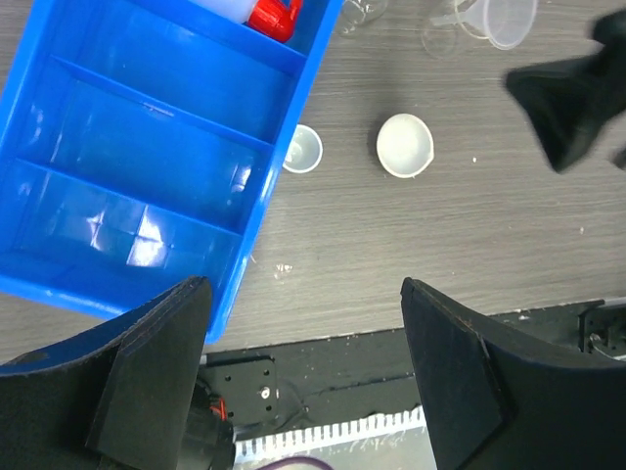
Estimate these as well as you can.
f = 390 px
### Tell me whether the jaws would still fall short of the blue divided bin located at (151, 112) once pushed 3.8 inches along their axis.
Yes.

### Can you confirm the jaws are lined up with the white squeeze bottle to within 0.8 inches?
No.

### What advance is still needed to bring the fingertips level with the white squeeze bottle? Give it in inches. Number only.
11.0

### How far to the left or right of where the gripper is pointing is the blue divided bin? Give it in inches. Number only. Count right as positive.
-5.8

